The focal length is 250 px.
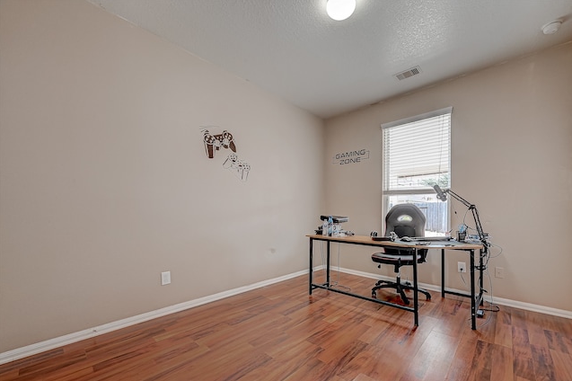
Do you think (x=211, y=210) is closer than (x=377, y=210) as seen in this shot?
Yes

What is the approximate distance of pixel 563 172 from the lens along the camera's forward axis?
8.13 feet

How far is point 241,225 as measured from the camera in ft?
10.6

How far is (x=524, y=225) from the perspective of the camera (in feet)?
8.75

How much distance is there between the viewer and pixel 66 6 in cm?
202

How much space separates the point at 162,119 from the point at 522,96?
12.8 feet

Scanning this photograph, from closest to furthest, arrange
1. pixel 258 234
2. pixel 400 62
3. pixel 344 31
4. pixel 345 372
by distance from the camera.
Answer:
pixel 345 372
pixel 344 31
pixel 400 62
pixel 258 234

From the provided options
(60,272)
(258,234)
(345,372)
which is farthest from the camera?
(258,234)

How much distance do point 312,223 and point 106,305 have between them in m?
3.05

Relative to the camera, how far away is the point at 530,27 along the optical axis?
7.52 ft

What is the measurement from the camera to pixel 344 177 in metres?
4.30

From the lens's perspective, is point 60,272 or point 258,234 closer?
point 60,272

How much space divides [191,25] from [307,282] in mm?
3407

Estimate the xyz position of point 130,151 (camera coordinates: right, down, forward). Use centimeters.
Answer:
(-147, -37, 233)

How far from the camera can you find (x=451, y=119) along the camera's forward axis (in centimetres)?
319

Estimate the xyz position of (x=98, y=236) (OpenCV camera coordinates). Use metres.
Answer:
(-1.62, 0.40, 2.13)

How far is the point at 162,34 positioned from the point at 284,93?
5.67ft

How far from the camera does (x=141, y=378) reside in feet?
5.15

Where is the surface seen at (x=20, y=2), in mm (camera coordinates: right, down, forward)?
(-1970, -1393, 1828)

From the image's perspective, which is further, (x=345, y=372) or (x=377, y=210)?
(x=377, y=210)

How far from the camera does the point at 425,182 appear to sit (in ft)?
11.2

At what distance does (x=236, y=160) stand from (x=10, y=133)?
6.44 ft

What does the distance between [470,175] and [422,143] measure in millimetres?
732
